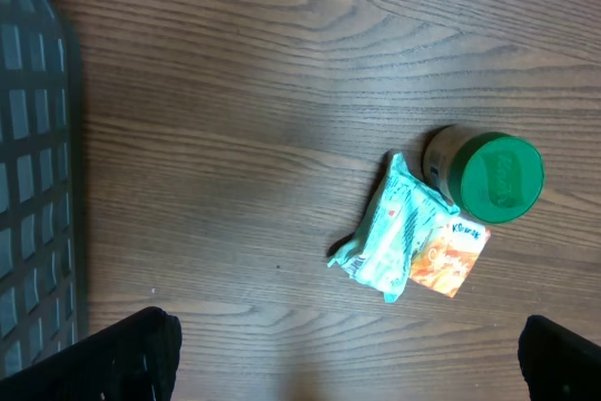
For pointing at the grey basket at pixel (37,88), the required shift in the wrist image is up.
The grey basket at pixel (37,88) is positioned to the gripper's left.
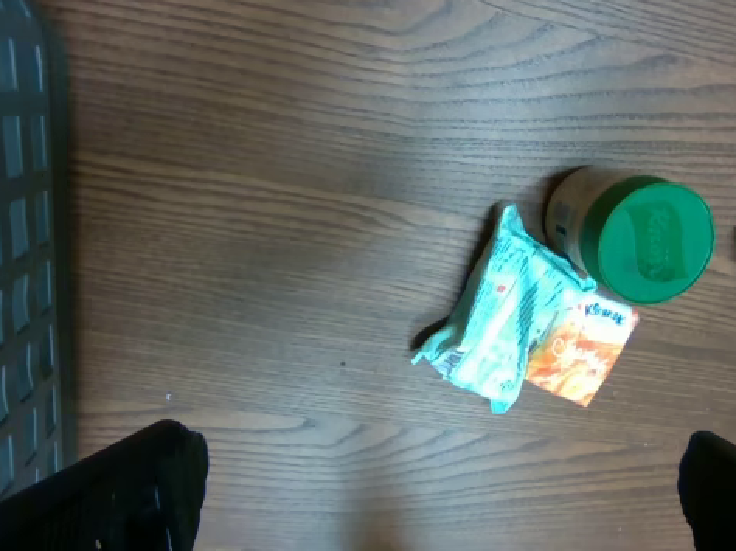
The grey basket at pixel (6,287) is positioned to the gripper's left.
